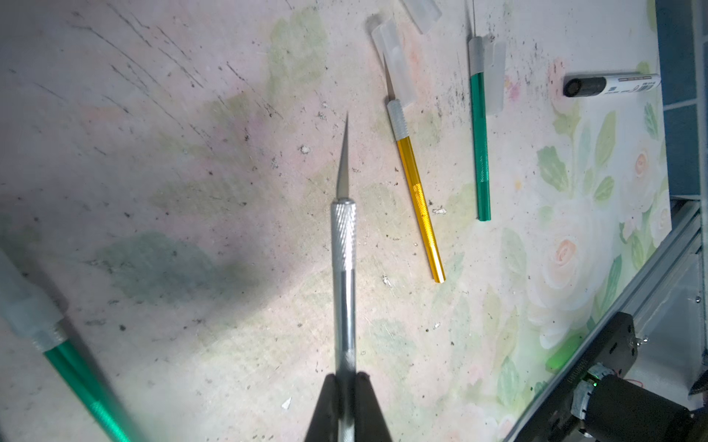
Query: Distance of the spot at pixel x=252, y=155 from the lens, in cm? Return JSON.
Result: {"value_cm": 11.9}
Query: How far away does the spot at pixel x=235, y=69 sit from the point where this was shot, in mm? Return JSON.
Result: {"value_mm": 112}
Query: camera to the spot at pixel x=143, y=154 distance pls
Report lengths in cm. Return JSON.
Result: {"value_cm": 10.3}
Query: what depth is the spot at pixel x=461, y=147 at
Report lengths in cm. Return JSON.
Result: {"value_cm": 16.9}
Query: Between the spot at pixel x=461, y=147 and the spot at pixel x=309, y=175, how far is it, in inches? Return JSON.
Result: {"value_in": 4.3}
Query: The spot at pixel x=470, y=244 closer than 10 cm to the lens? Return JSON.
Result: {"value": false}
